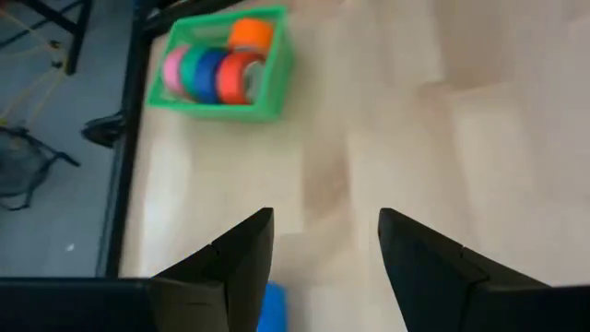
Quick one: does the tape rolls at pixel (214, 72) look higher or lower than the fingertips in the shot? Higher.
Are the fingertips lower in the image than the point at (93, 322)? No.
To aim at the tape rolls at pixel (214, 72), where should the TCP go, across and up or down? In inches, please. Left 4 inches and up 2 inches.
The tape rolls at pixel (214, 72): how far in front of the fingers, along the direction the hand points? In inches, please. 8 inches.
